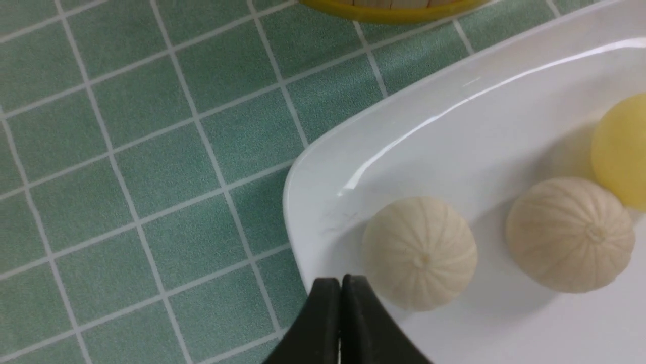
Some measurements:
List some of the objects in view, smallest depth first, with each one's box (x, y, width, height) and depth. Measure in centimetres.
1. beige round dumpling: [506, 177, 130, 116], 18.6 cm
2. beige round dumpling: [362, 197, 115, 114], 18.9 cm
3. yellow round object: [591, 94, 55, 118], 19.3 cm
4. white tray: [284, 0, 362, 364], 22.6 cm

